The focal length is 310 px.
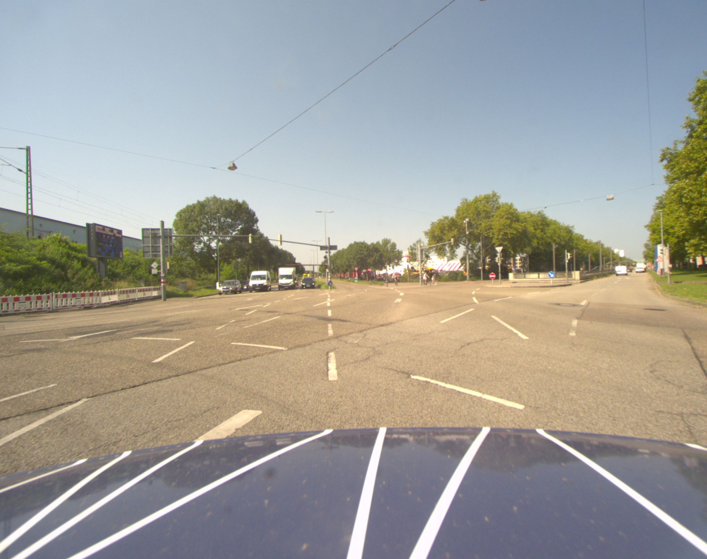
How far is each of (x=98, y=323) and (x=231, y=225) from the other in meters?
30.6

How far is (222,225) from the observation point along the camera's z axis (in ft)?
139

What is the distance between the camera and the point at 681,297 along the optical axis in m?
12.7

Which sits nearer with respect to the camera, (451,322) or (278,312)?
(451,322)

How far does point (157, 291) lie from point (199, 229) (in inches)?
555

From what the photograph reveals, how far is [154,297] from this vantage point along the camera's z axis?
28448 millimetres

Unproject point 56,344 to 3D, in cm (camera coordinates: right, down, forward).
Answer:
(-761, 166, 880)

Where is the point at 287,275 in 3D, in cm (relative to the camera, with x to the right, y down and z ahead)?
(-865, -49, 4274)

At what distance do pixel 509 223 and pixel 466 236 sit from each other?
769 cm

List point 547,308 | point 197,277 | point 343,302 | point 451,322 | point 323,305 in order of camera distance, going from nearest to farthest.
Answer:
point 451,322 < point 547,308 < point 323,305 < point 343,302 < point 197,277

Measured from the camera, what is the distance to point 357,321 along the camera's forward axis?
9.62 metres

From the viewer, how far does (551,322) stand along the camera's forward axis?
833 centimetres

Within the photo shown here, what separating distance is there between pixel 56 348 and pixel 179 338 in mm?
2611

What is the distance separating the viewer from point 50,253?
27.5 m

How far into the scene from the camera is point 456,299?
14629 mm

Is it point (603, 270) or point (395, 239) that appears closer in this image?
point (603, 270)

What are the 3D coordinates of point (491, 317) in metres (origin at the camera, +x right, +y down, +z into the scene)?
(4.48, 1.21, 9.45)

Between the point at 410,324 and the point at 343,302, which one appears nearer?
the point at 410,324

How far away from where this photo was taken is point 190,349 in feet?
23.7

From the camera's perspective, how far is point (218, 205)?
42.0 meters

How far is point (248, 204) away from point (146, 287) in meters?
17.9

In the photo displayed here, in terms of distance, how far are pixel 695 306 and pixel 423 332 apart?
38.8 feet

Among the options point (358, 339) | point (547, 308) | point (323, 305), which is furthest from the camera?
point (323, 305)
